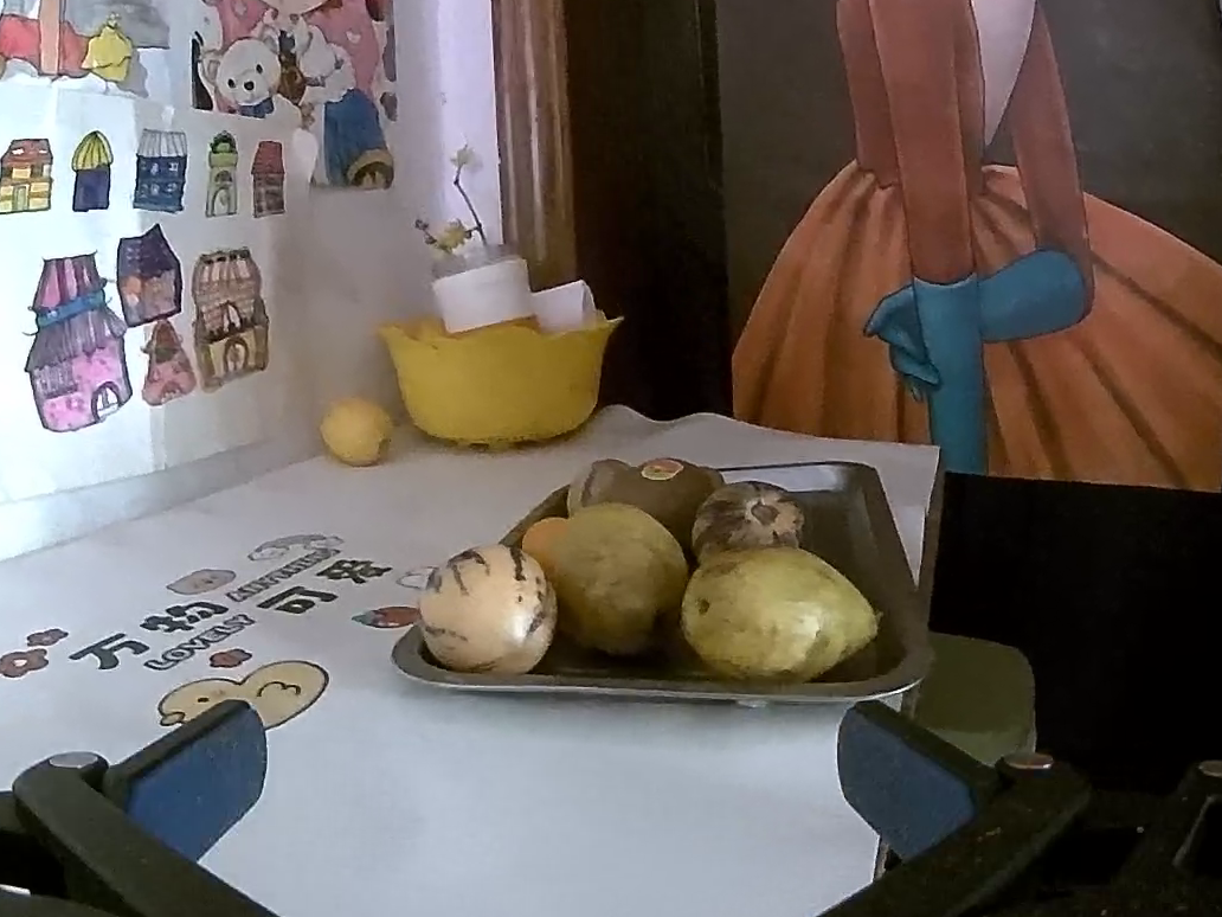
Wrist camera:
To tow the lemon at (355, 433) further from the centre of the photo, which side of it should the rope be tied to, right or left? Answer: left
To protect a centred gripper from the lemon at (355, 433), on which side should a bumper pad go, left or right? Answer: left
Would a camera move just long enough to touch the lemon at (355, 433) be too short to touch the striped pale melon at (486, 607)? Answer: no
